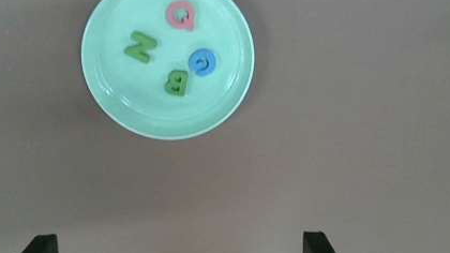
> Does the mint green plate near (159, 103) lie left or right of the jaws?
I'm going with left.
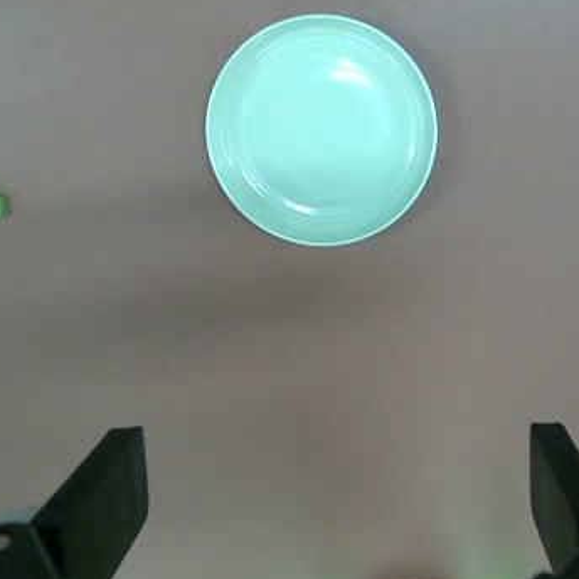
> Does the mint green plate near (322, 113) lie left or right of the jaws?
I'm going with left.
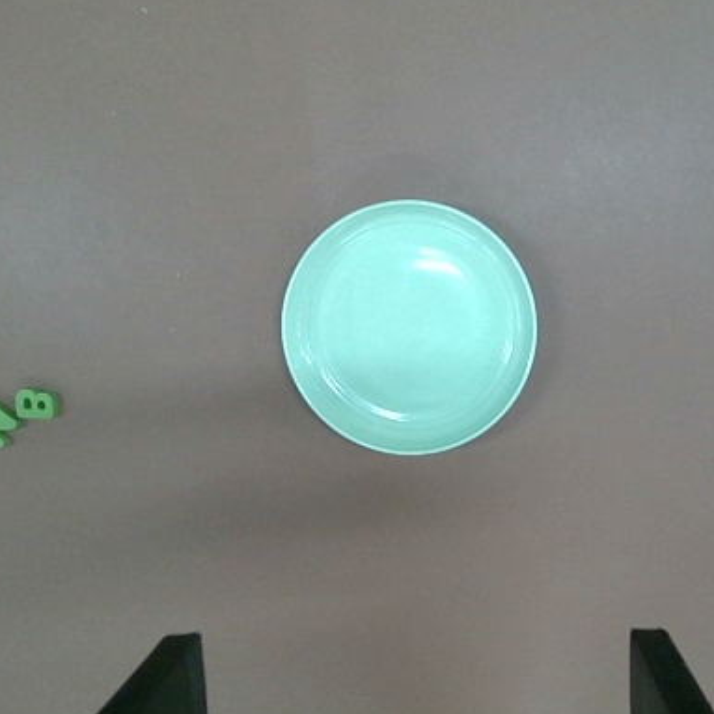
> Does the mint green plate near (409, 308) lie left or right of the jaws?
I'm going with left.
